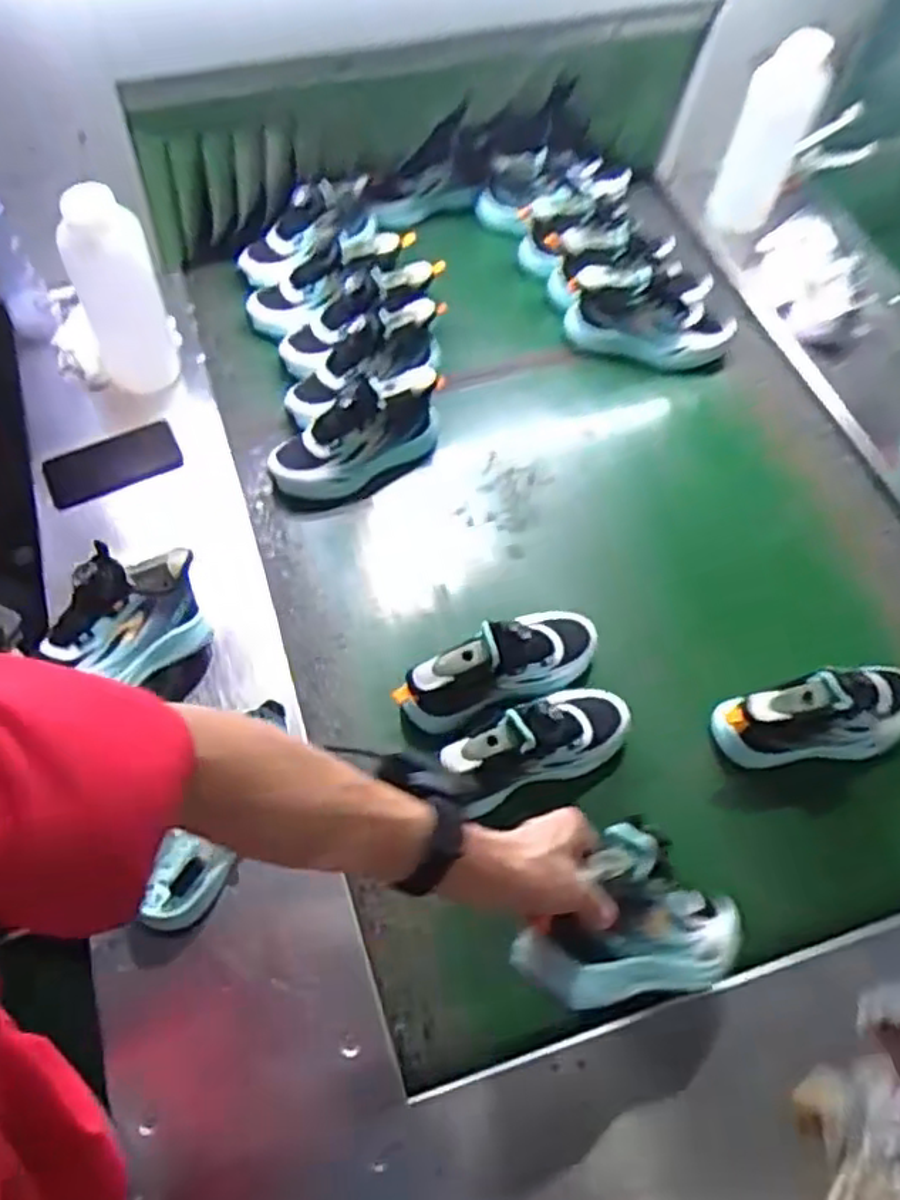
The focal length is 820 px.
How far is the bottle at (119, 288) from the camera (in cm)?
100.4
